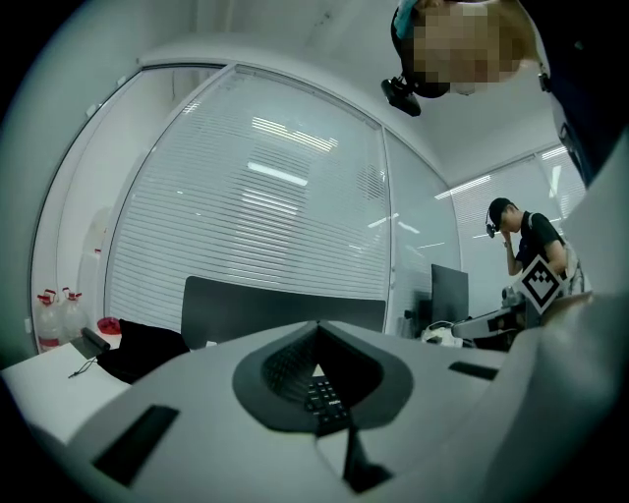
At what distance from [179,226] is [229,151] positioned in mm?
343

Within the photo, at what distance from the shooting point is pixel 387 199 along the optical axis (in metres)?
0.785

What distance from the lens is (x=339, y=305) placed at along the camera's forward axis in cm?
51.6

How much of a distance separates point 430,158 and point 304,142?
4.631 ft

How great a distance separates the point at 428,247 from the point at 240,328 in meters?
1.166

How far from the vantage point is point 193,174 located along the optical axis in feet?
1.343

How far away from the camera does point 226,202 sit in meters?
0.456

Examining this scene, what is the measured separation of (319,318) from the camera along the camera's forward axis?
1.583ft

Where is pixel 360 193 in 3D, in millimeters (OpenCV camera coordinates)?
(224, -294, 711)

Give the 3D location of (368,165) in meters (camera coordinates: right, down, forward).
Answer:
(0.304, -0.500, 0.774)

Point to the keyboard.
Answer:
(324, 399)

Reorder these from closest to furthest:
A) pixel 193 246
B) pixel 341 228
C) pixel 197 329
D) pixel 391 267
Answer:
pixel 197 329
pixel 193 246
pixel 341 228
pixel 391 267

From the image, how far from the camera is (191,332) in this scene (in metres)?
0.326

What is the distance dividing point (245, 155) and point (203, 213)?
0.930 ft

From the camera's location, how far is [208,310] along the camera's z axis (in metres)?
0.357

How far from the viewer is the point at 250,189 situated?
49.6cm

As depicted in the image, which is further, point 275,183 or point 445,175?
point 445,175

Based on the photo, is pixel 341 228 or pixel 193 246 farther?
pixel 341 228
